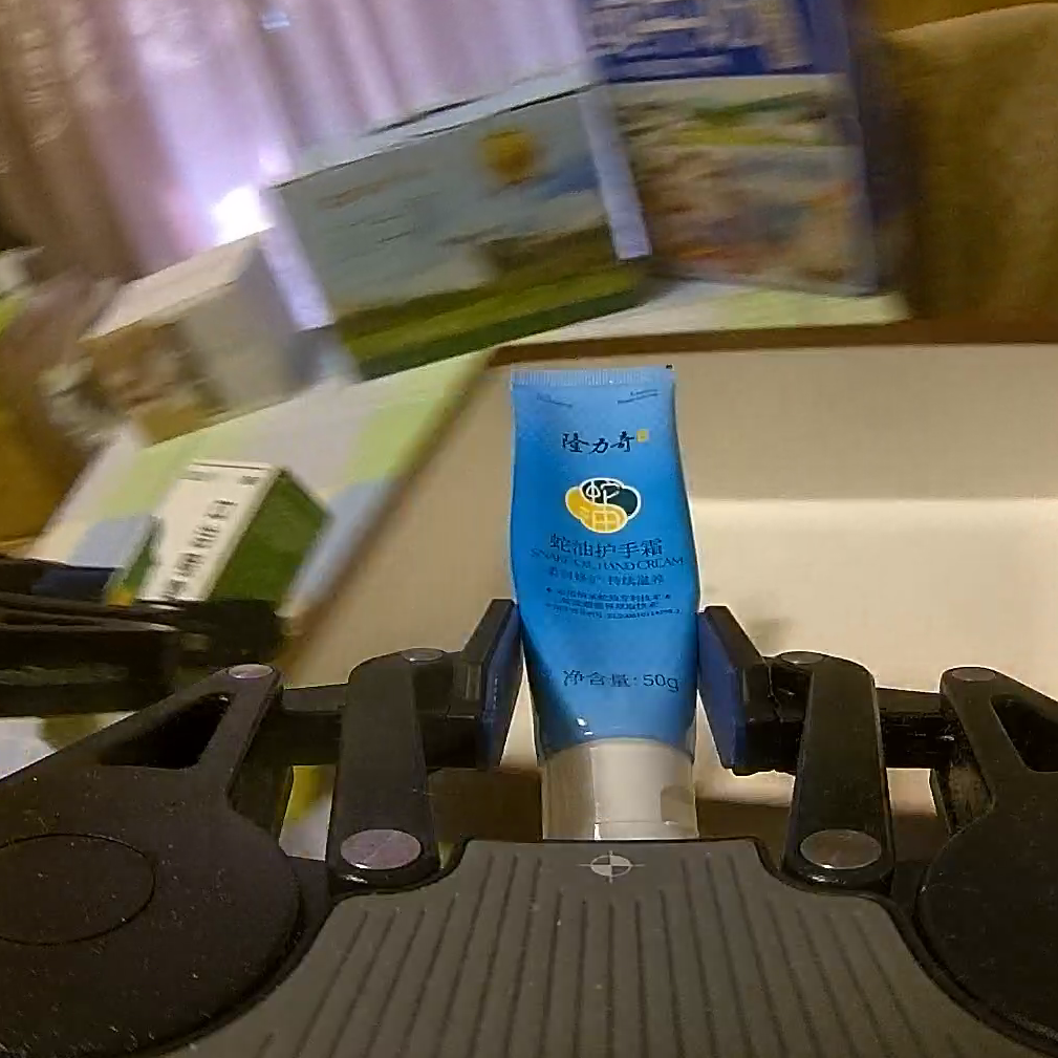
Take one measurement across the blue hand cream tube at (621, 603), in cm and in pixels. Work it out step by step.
True span ~ 3.2 cm
Edges: (519, 610), (700, 598)
Span in the image = sqrt((700 - 519)**2 + (610 - 598)**2) = 181 px
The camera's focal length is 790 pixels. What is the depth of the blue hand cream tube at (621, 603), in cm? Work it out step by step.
Depth = focal length * true span / span in the image = 790 * 3.2 / 181 = 14.0 cm
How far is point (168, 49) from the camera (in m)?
1.364
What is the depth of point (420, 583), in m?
0.371
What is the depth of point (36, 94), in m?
1.395
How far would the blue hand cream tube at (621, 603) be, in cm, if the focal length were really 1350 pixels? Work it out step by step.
Depth = focal length * true span / span in the image = 1350 * 3.2 / 181 = 23.9 cm
